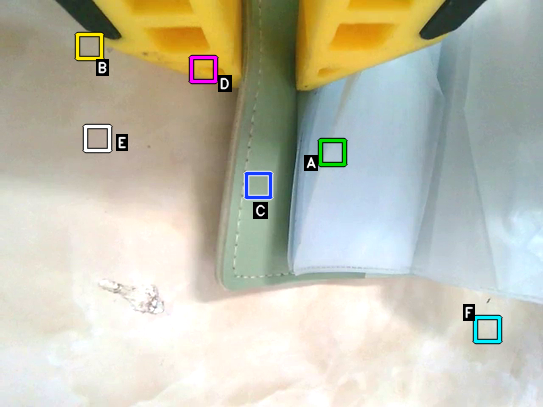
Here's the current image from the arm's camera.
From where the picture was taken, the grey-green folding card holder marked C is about 87 mm away.
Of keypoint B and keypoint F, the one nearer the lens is keypoint B.
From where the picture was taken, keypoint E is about 77 mm away.
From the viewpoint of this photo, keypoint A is 94 mm away.
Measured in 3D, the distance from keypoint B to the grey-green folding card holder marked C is 51 mm.
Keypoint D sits 77 mm from the camera.
